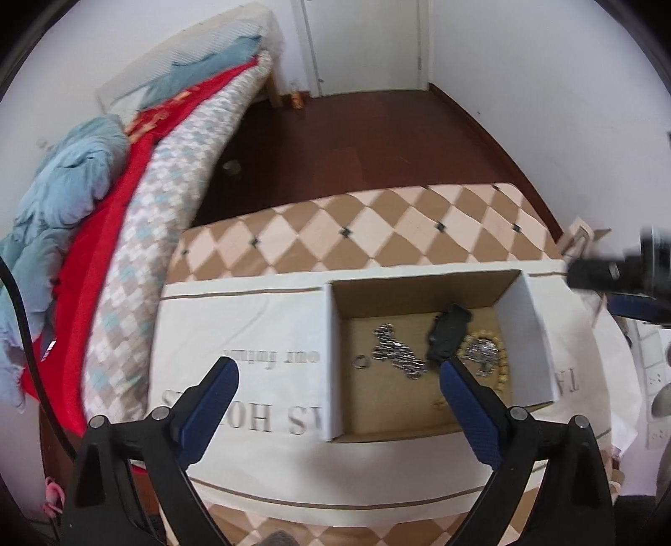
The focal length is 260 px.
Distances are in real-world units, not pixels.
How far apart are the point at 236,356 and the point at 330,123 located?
1506 millimetres

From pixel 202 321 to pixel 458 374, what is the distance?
280mm

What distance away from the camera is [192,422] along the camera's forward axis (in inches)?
2.64

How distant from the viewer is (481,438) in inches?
2.68

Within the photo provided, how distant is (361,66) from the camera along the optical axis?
1.388m

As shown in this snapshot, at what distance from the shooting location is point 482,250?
0.279 meters

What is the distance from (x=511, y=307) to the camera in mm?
207

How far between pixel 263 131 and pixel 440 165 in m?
1.112

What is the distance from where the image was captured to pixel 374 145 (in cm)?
115.4

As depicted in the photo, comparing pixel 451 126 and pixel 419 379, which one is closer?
pixel 419 379

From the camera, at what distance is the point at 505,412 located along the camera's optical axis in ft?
0.220

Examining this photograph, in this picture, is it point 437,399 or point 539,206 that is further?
point 539,206

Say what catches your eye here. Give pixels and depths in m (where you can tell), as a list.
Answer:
- black watch [449, 332]: 0.187 m
- small ring [361, 362]
- white cloth [252, 336]: 0.263 m
- dark wood floor [357, 138]: 1.200 m
- open cardboard box [334, 357]
- silver chain bracelet [396, 350]

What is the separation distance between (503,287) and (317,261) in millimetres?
205

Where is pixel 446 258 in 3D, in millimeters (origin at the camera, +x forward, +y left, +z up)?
(280, -127, 32)

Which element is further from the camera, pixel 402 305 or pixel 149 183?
pixel 149 183

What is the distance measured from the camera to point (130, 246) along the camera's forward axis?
1.148 ft

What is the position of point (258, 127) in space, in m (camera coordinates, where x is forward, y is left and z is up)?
(1.439, 0.524, 1.055)
